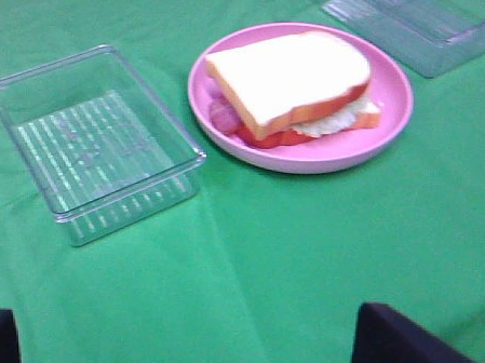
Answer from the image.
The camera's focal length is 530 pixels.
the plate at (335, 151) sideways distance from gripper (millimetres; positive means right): 146
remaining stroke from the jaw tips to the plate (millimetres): 375
